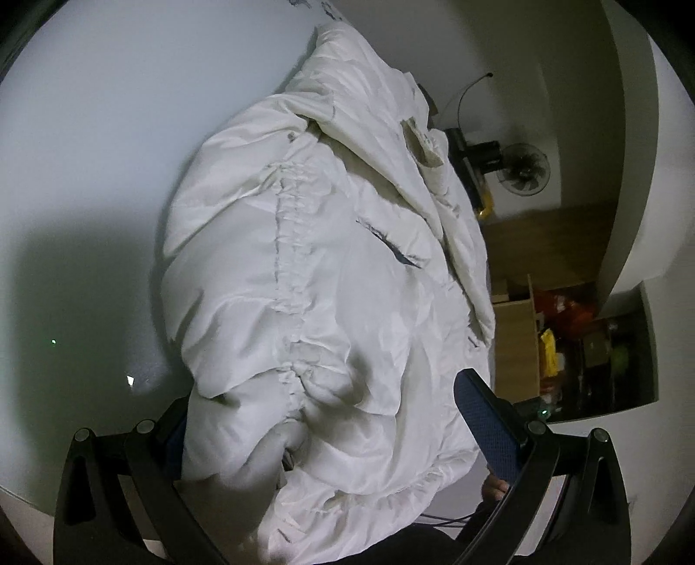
Prompt: How far away does the black fan located at (521, 170) sit from the point where this was shot in m? Round it.
Response: 1.5 m

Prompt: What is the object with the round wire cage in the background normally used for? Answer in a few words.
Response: Blowing air to cool people

Prompt: From where the camera is, is the spot at pixel (507, 375) the more distant one compared to the spot at pixel (212, 227)? (yes/no)
Response: yes

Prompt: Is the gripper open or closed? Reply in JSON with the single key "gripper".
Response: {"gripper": "open"}

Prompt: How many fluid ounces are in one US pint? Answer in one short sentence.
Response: One US pint is 16 US fluid ounces.

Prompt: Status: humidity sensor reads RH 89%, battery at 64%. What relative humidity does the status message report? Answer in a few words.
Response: 89% relative humidity

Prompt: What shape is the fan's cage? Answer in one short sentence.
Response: The fan's cage is round.

